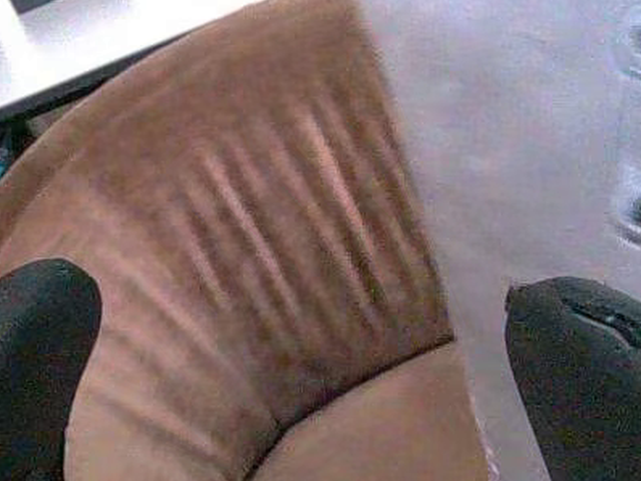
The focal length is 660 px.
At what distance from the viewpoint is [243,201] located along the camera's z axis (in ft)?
2.017

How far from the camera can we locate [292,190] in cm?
62.7

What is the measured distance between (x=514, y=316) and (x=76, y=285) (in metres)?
0.065

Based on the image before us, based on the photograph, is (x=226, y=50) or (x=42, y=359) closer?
(x=42, y=359)

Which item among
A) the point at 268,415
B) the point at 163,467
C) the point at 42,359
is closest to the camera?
the point at 42,359

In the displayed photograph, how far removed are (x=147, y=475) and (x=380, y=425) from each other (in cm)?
23.7

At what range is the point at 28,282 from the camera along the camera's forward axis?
8.2 cm

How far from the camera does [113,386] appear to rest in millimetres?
519

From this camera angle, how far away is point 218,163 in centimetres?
61.0

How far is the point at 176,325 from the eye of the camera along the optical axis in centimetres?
58.1

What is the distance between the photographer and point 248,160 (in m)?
0.617

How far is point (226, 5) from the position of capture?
29.42 inches

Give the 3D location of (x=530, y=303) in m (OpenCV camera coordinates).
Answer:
(0.029, 0.009, 0.096)

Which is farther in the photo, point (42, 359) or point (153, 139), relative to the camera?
point (153, 139)

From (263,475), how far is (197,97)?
37.6 centimetres

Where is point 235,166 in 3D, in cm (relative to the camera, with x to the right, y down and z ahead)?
(-7.9, -6.9, 61.4)

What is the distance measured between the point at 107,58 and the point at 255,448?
462 mm

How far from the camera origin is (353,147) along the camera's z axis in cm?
63.8

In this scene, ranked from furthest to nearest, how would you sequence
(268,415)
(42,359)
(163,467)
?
(268,415)
(163,467)
(42,359)

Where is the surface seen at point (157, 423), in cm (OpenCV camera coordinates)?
(-13.9, 15.7, 54.6)

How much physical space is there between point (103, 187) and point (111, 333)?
0.441 feet

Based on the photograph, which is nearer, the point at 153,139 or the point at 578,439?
the point at 578,439

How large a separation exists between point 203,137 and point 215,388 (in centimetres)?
23.5
